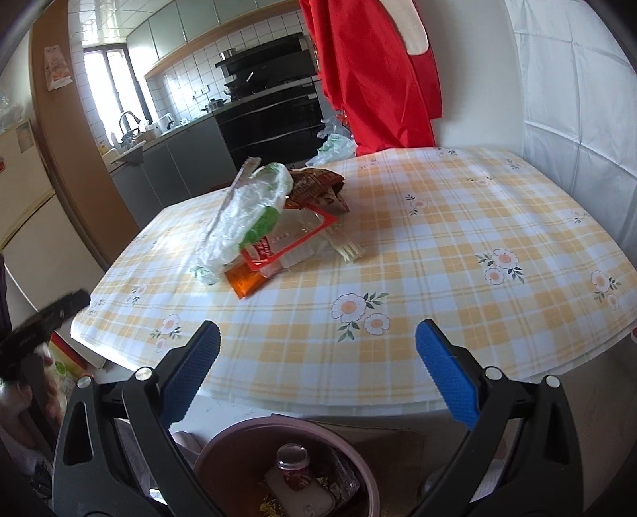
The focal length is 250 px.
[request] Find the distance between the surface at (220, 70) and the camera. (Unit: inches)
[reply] Close to 74.8 in.
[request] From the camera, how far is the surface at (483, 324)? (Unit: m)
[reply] The depth is 0.201 m.
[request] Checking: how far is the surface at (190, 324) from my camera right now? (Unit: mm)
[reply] About 304 mm from the camera.
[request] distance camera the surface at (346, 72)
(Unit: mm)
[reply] Somewhere near 469 mm.
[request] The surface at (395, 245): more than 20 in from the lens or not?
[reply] No
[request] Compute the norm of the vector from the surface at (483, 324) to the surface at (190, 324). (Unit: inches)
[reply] Roughly 14.4 in in a straight line.
